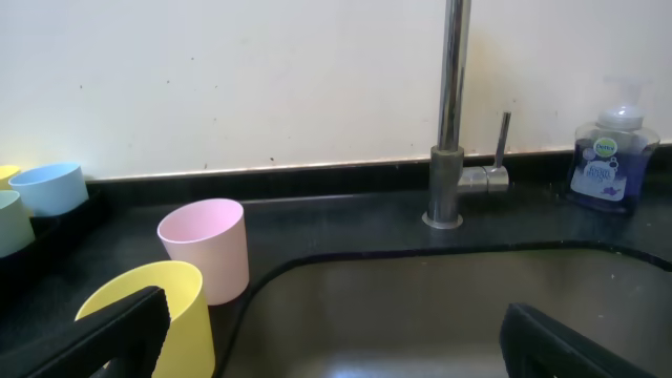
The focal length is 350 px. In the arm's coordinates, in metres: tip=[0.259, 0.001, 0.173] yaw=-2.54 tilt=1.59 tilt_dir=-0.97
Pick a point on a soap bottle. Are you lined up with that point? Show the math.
Soap bottle: at (613, 147)
Where the gripper would land, going straight down: below the image
Offset right in the image ≈ 0.307 m
Offset up in the image ≈ 0.308 m
Image right, in the arm's axes = (cos(yaw), sin(yaw)) = (cos(-2.54), sin(-2.54)) = (-0.824, -0.566)
Image up, in the arm's axes = (-sin(yaw), cos(yaw)) = (0.566, -0.824)
Move = offset right · image right + offset up · image up = 0.307 · (-0.824, -0.566) + 0.308 · (0.566, -0.824) = (-0.079, -0.428) m
Goal = tip + move = (0.259, 0.001) + (-0.079, -0.428) = (0.180, -0.427) m
Distance to move = √((-0.079)² + (-0.428)²) = 0.435 m
Lined up (within 0.02 m)? 0.435 ≥ 0.02, so no
